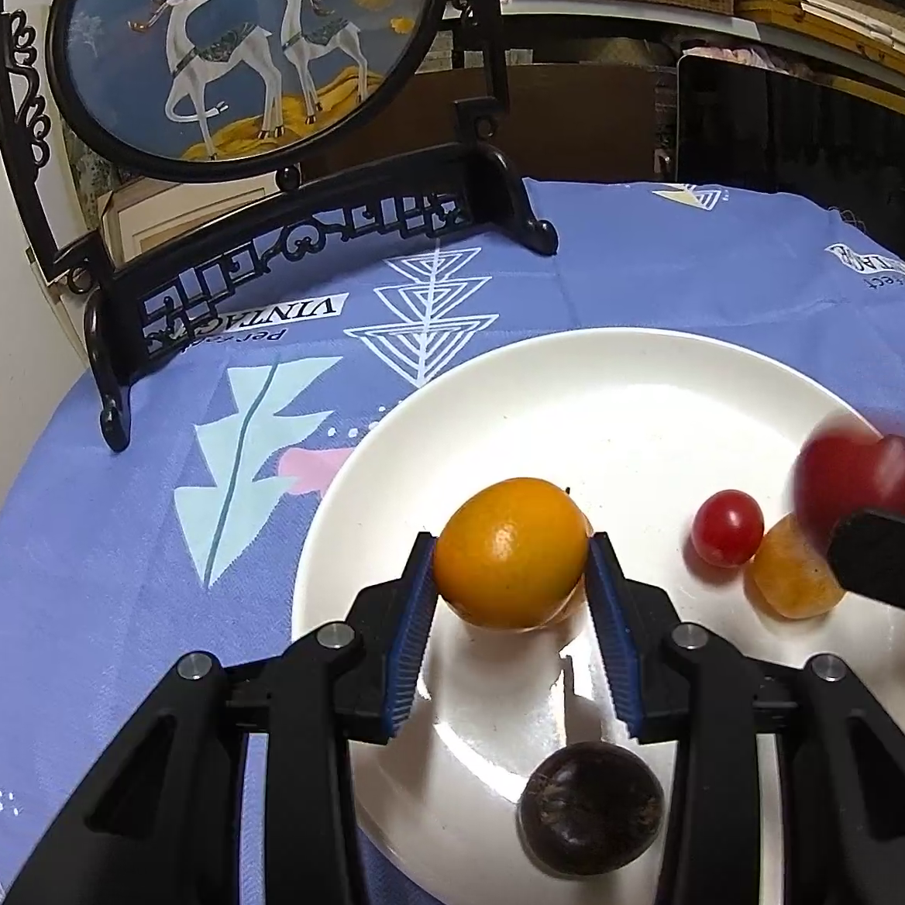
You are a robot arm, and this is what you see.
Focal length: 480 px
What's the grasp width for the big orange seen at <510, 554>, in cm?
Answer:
3.2 centimetres
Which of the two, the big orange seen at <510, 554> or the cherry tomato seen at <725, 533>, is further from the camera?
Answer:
the cherry tomato
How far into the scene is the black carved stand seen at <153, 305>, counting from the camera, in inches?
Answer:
11.0 inches
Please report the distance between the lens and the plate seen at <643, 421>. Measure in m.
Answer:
0.223 metres
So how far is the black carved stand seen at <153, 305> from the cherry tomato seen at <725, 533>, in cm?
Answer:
39.4 centimetres
